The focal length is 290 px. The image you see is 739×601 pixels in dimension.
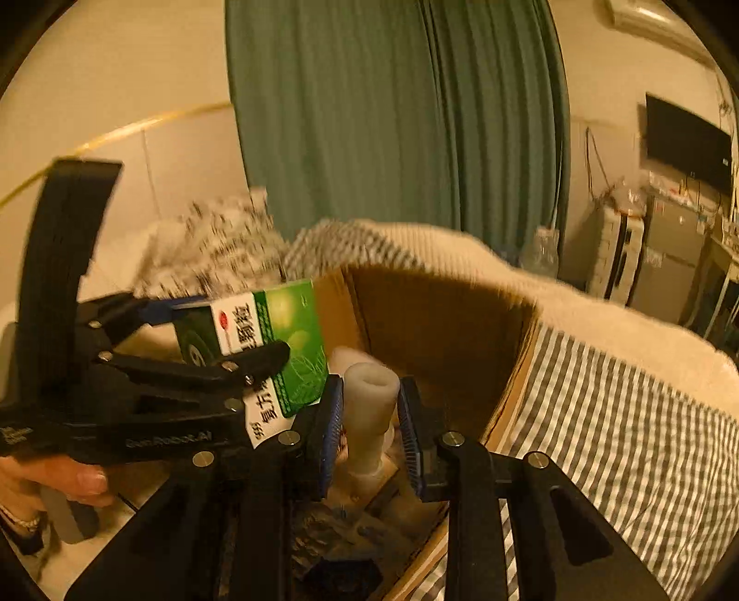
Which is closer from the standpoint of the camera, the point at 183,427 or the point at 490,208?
the point at 183,427

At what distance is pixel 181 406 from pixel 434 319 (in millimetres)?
231

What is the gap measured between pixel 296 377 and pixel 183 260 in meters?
0.30

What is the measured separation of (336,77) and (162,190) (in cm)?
90.7

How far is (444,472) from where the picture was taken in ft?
0.22

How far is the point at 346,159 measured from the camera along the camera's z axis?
118.7cm

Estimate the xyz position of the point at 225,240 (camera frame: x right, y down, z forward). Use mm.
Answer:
(-196, -94, 344)

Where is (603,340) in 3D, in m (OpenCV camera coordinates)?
(0.340, 0.046, 0.308)

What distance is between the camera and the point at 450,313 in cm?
25.3

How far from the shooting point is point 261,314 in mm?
123

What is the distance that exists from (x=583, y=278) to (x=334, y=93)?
1925 millimetres

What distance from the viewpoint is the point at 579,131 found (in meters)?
1.15

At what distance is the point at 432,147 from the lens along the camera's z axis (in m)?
1.75

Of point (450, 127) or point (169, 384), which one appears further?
point (450, 127)

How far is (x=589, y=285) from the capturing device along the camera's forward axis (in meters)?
1.29

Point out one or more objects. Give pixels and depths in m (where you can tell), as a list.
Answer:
- white plastic bottle (369, 407)
- cardboard box (443, 324): 0.264 m
- checked blanket (623, 435)

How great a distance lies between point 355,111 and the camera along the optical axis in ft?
3.69
